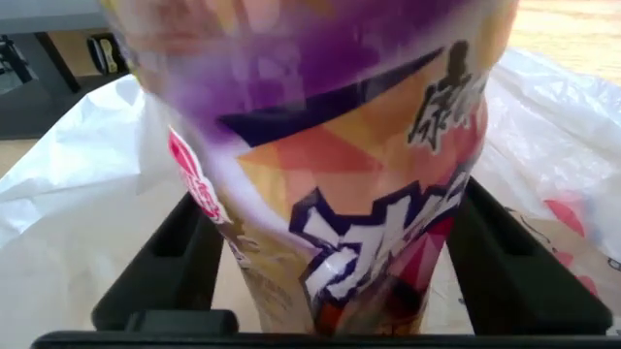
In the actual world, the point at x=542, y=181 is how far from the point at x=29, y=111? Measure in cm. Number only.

56

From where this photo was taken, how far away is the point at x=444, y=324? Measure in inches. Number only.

6

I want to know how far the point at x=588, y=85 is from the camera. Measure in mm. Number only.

157

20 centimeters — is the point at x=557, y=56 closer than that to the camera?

No.

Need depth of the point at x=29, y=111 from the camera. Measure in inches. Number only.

16

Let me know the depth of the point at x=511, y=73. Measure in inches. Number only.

6

